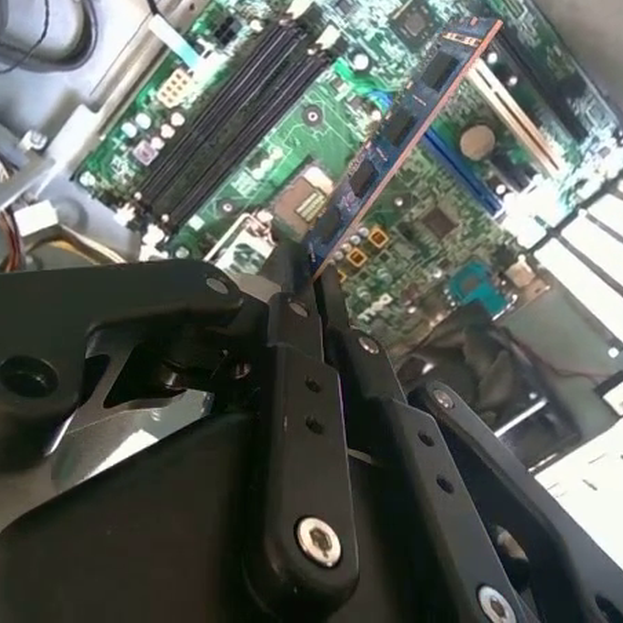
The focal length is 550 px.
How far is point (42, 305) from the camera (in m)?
0.081
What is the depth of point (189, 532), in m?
0.064
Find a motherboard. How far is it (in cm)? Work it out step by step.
Location: (229, 150)
Endpoints: (206, 5), (511, 260)
Apparent span = √((511 - 206)² + (260 - 5)²) = 398 px
Actual span ≈ 23.4 cm
Depth = focal length · actual span / apparent span = 550 · 23.4 / 398 = 32.3 cm
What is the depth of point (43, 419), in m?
0.065
